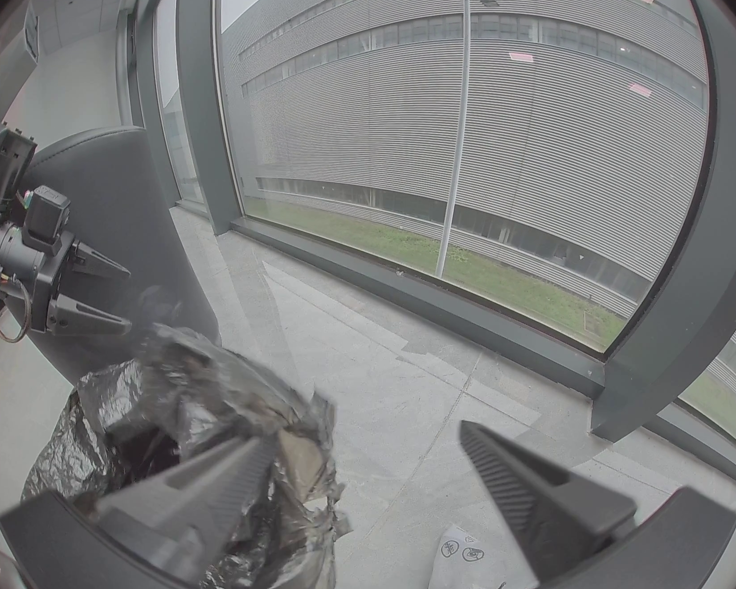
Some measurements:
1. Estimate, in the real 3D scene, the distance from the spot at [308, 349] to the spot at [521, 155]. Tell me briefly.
About 52.5 centimeters, straight-line.
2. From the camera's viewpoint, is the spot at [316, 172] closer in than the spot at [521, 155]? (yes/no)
no
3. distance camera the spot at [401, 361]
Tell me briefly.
Depth: 41.8 centimeters.
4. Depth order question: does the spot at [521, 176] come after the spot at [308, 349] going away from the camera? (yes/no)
no
